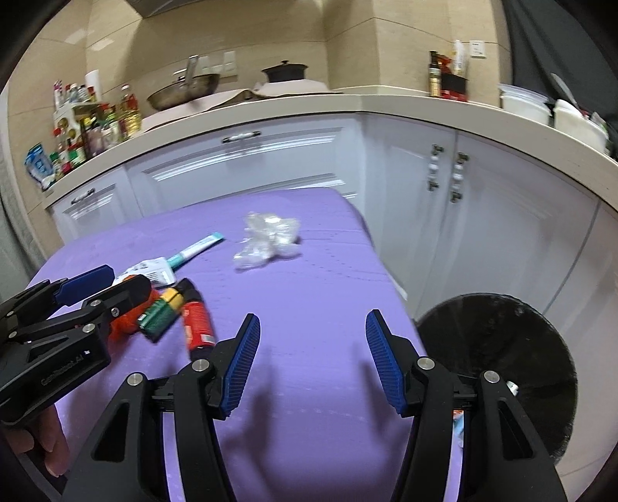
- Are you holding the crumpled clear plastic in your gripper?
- No, the crumpled clear plastic is lying on the table.
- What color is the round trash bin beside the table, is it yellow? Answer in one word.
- Black
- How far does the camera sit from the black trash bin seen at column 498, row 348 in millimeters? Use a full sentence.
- The depth of the black trash bin seen at column 498, row 348 is 277 millimeters.
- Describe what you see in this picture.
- A gripper with blue-padded fingers reaches over a purple table holding batteries, crumpled clear plastic and other small items, with a black bin to the right and a kitchen counter with white cabinets, bottles and cookware behind.
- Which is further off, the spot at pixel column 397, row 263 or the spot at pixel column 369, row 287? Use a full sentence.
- Comparing how far the spot at pixel column 397, row 263 and the spot at pixel column 369, row 287 are from the camera, the farther is the spot at pixel column 397, row 263.
